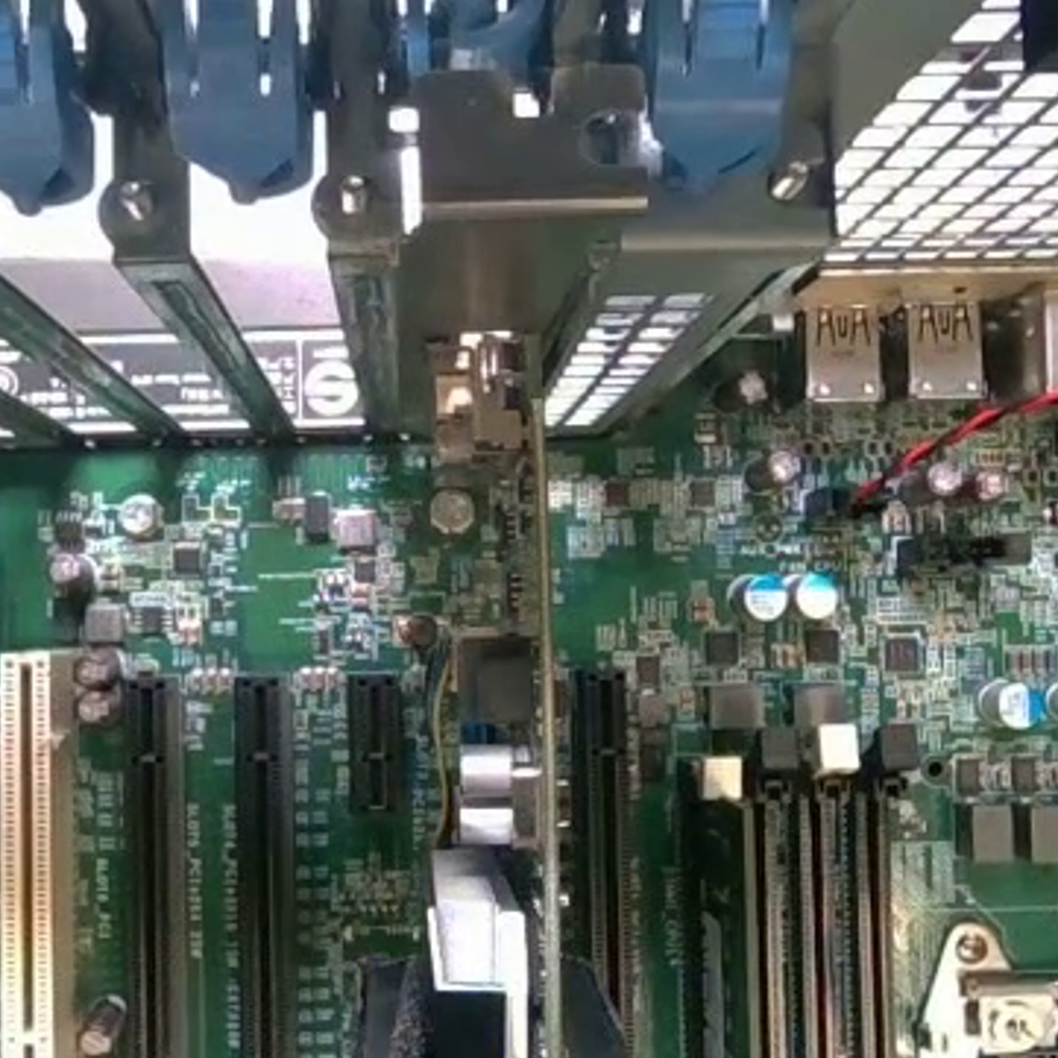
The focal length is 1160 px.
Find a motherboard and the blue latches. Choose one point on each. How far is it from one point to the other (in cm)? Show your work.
Motherboard: pixel (860, 698), depth ~ 21.4 cm
Blue latches: pixel (232, 68), depth ~ 9.4 cm
Offset across the image ~ 12.0 cm
Depth offset = 21.4 - 9.4 = 12.0 cm
Straight-line distance = sqrt(offset across the image**2 + depth offset**2) = sqrt(12.0**2 + 12.0**2) = 17.0 cm
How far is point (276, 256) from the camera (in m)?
0.113
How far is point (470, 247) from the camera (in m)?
0.110
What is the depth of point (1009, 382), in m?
0.200
